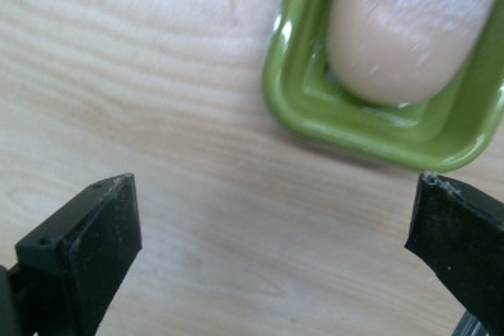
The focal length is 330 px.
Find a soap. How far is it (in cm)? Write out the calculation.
Location: (403, 44)
Opposite edges: (327, 52), (469, 52)
Apparent span = 469 - 327 = 142 px
Actual span ≈ 5.2 cm
Distance from the camera = focal length × actual span / apparent span = 330 × 5.2 / 142 = 12.1 cm
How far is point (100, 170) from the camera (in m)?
0.166
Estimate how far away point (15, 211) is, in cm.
17.2
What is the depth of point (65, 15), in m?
0.150
